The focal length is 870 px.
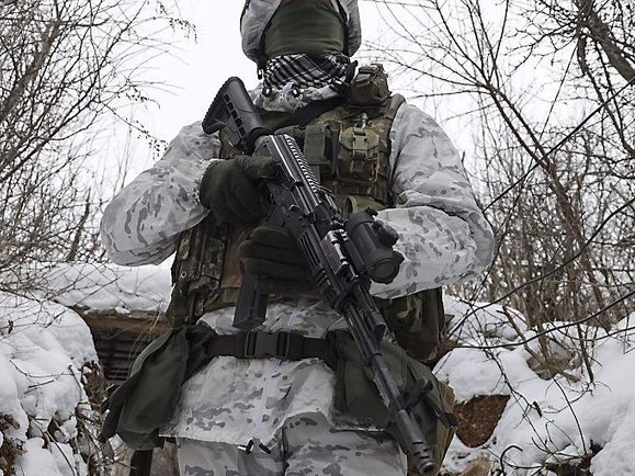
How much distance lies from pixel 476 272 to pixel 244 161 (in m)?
0.57

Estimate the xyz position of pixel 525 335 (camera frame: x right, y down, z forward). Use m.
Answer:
(1.13, 0.53, 4.69)

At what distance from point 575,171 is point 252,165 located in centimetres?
376

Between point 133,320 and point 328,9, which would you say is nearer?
point 328,9

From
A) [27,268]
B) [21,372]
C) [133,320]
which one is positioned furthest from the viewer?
[133,320]

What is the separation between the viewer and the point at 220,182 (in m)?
1.86

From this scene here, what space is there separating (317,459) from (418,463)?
9.9 inches

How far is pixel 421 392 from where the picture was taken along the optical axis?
5.39ft

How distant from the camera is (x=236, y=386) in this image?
5.91ft

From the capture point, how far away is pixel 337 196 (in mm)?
1969

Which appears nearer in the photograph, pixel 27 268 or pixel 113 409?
pixel 113 409

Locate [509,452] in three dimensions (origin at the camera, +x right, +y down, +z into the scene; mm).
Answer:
(807, 899, 3657)

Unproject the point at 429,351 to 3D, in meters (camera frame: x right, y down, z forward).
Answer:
(0.26, 0.26, 1.99)

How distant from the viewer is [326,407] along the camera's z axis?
1.72m

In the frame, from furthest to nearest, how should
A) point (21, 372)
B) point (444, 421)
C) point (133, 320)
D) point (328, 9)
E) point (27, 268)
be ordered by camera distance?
point (133, 320)
point (27, 268)
point (21, 372)
point (328, 9)
point (444, 421)

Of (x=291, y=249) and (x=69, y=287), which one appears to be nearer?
(x=291, y=249)

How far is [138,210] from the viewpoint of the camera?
1.96m

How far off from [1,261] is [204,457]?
266cm

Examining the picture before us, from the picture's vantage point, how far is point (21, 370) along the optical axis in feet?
13.0

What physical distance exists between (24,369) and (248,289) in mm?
2607

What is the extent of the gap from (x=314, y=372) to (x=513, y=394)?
2.48 metres

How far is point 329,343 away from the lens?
71.1 inches

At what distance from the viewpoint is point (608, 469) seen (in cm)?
291
